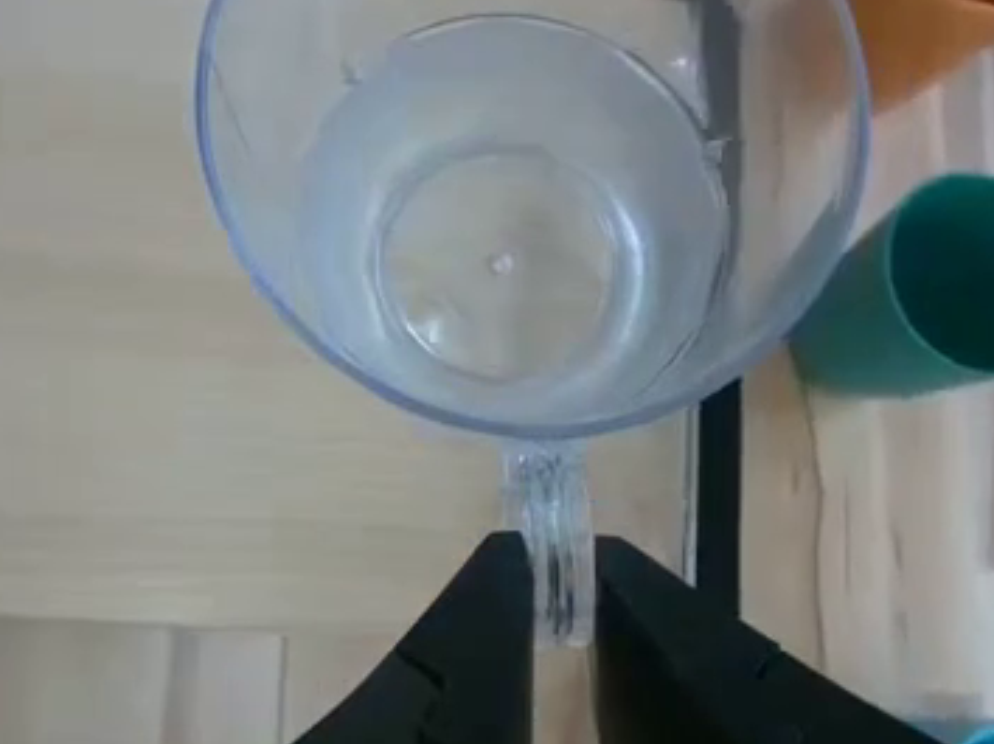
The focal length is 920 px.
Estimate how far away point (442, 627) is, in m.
0.08
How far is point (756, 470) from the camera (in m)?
0.41
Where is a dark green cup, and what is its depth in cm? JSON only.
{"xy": [950, 304], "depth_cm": 39.3}
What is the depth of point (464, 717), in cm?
6.4
